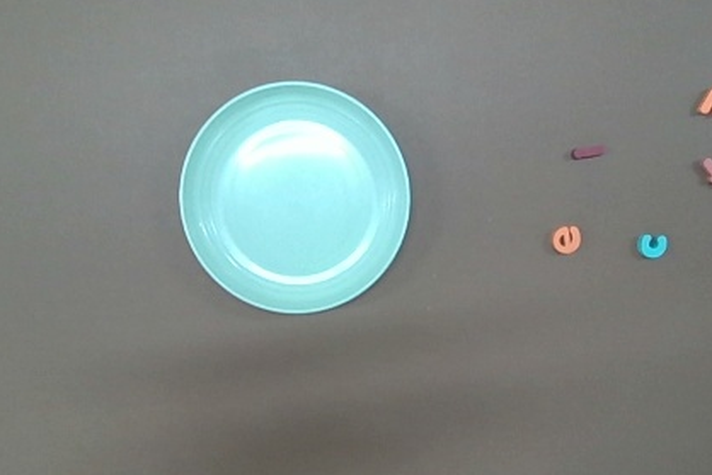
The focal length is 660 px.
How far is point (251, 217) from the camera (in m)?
0.587
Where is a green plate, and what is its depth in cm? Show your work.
Pixel: (297, 194)
Endpoints: (179, 197), (409, 197)
Span in pixels = 409 - 179 = 230 px
Real span ~ 19.7 cm
Depth = focal length * real span / span in pixels = 660 * 19.7 / 230 = 56.5 cm
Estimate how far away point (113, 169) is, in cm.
58.1
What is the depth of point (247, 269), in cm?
59.1
